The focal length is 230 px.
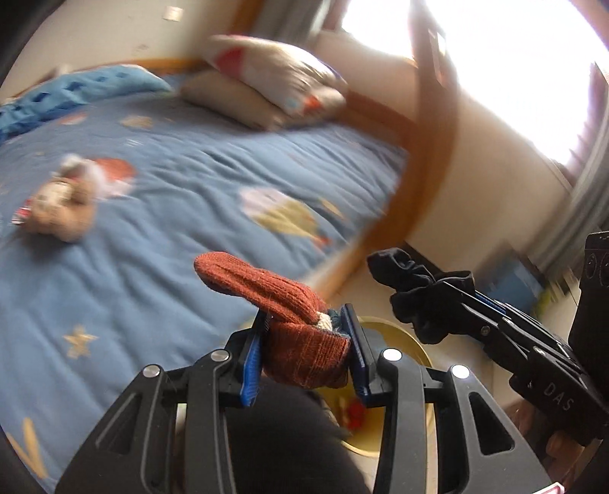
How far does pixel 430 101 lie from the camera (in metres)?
0.371

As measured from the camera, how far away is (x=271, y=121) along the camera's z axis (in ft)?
1.959

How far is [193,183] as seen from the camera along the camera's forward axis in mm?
337

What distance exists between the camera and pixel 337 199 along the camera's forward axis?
44.8 cm

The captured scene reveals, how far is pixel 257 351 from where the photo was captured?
85mm

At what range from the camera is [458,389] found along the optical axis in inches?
2.18

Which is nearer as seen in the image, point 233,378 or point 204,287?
point 233,378

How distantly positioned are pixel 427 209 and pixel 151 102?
3.434 ft

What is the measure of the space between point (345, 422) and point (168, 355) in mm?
523

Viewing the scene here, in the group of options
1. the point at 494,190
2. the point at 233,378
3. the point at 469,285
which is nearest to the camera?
the point at 233,378

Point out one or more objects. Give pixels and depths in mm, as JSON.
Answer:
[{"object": "rust-orange sock", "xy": [274, 292], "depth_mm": 96}]

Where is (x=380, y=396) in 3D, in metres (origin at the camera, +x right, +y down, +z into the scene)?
(0.024, 0.046, 0.062)

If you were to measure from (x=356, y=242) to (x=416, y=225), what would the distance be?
0.193 metres

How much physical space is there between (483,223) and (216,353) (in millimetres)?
1222

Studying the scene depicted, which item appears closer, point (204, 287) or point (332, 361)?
point (332, 361)

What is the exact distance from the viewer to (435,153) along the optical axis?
42.4 cm

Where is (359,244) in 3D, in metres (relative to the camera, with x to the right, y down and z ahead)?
(0.110, -0.019, 0.477)

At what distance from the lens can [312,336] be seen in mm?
86
